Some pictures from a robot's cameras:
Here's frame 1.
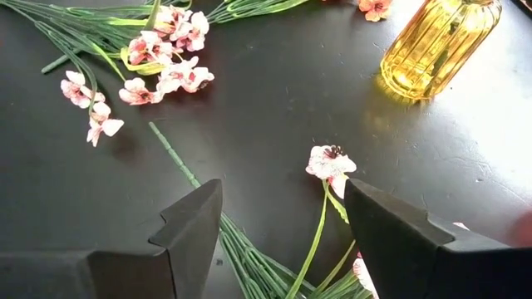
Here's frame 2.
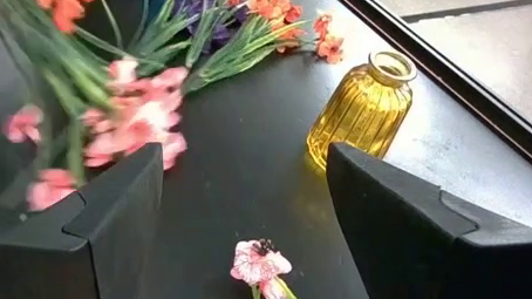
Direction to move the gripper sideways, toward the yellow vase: right.
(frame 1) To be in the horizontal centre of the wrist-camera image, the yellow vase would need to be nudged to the left.
